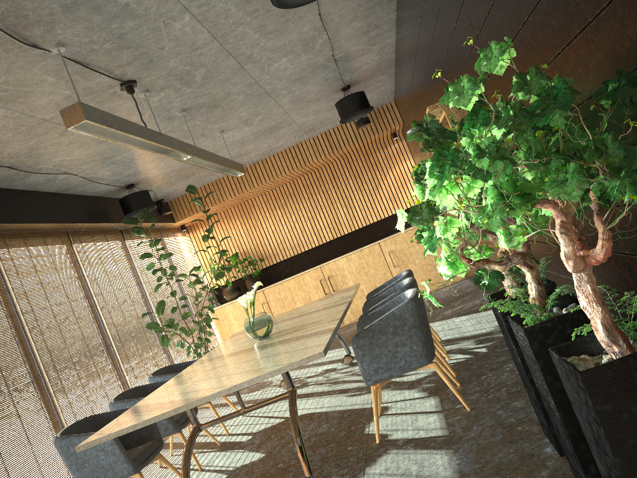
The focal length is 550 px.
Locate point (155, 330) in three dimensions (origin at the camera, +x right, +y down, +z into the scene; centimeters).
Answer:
(-253, 141, 856)

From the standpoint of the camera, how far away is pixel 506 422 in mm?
3636

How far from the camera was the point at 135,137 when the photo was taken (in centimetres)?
431

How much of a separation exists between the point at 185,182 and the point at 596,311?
27.8ft

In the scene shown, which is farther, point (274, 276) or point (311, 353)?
point (274, 276)

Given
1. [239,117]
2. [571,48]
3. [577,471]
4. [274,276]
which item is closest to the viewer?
[571,48]

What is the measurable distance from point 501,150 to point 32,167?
18.1 ft

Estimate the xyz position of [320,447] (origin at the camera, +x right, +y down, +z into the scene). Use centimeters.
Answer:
(1, 174, 460)

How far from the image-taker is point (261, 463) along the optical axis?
190 inches

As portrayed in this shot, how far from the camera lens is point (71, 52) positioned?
3926 millimetres

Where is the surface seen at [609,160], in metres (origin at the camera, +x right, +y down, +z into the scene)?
(0.77, -0.21, 1.46)

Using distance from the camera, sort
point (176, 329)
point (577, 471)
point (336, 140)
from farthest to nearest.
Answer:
point (336, 140)
point (176, 329)
point (577, 471)

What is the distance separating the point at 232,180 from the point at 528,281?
27.4ft

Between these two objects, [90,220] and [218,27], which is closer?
[218,27]

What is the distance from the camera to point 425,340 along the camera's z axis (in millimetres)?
4155

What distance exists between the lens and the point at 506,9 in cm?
258

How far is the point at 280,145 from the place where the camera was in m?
9.70

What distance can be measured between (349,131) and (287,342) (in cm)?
622

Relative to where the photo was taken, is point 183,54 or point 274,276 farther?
point 274,276

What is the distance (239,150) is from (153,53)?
14.4 feet

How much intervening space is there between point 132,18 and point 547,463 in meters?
3.80

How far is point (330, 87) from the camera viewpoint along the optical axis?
7.41 m

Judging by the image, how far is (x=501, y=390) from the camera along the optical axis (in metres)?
4.22
